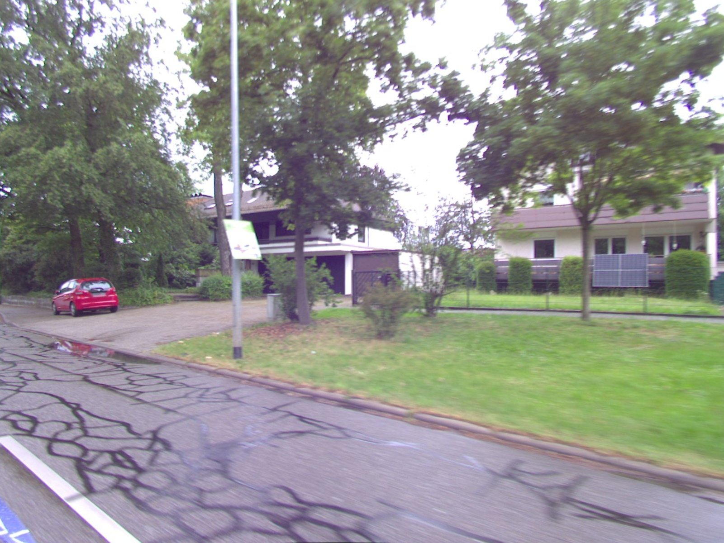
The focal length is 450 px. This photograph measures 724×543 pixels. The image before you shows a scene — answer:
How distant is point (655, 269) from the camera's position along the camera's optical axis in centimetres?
2247

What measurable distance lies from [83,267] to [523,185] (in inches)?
978

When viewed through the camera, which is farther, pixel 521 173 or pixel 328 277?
pixel 328 277

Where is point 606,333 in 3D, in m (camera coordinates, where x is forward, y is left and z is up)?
(9.53, -5.01, -1.25)

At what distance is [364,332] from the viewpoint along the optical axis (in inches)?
426

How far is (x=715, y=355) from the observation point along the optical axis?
24.1ft

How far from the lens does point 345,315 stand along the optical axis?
14336mm

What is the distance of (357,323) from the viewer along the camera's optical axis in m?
12.0

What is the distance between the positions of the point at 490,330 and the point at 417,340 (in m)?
1.96

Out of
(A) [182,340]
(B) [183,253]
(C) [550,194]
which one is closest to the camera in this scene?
(C) [550,194]

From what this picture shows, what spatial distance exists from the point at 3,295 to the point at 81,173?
71.8 feet

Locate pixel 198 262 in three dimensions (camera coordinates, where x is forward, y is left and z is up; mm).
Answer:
(31132, 11469, 591)

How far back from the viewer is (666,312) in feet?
41.4

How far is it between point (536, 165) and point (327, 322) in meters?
6.46

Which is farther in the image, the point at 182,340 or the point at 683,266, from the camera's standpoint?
the point at 683,266

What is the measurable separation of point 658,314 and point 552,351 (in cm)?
650

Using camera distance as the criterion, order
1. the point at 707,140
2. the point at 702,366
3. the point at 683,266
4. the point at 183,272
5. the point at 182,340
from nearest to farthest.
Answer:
the point at 702,366 → the point at 707,140 → the point at 182,340 → the point at 683,266 → the point at 183,272

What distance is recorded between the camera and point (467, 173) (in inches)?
440

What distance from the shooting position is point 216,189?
2446 cm

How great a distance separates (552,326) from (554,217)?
16.0 meters

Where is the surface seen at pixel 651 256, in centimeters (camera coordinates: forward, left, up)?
(2273, -1408, 72)

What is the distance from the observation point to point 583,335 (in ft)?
30.4
